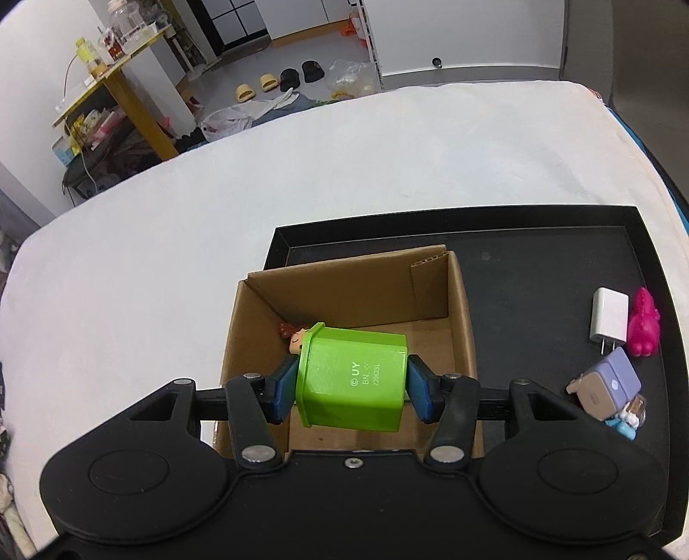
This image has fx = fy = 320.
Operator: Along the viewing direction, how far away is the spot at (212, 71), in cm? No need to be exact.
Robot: 208 centimeters
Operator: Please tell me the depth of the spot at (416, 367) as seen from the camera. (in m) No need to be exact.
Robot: 0.12 meters
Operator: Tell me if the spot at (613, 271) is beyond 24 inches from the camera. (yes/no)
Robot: no
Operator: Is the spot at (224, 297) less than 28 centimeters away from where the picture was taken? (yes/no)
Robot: no
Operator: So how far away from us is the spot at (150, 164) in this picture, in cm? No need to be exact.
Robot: 123 centimeters
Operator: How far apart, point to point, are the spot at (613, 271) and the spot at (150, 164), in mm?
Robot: 1691 millimeters
